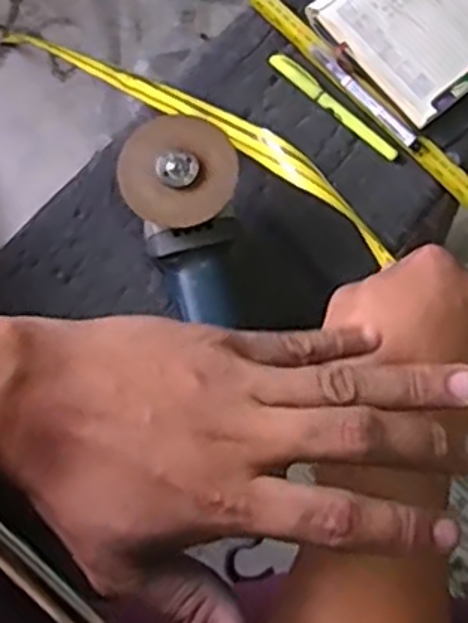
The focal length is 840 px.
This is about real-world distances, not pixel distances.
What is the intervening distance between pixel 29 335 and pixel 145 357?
49 mm

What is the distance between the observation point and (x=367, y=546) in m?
0.34

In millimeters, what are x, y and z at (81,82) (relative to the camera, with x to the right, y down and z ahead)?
(-214, -319, 1148)

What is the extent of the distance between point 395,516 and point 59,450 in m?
0.14

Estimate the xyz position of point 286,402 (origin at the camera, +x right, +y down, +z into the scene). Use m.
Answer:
(0.021, 0.035, 0.352)

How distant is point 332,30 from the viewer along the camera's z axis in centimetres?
72.2

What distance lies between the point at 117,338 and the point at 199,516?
0.262 ft

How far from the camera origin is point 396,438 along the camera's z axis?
1.116 feet

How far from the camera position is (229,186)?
0.62m

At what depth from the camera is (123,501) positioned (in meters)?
0.35

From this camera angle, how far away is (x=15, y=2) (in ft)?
3.86

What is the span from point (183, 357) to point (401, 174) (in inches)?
16.52

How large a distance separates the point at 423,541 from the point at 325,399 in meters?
0.07

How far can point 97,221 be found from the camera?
71.0 centimetres

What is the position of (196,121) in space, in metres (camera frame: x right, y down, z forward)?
(-0.029, -0.144, 0.627)

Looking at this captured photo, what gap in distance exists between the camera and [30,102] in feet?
3.79

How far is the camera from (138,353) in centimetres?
36.7

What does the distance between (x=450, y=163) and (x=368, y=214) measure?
9.1 cm
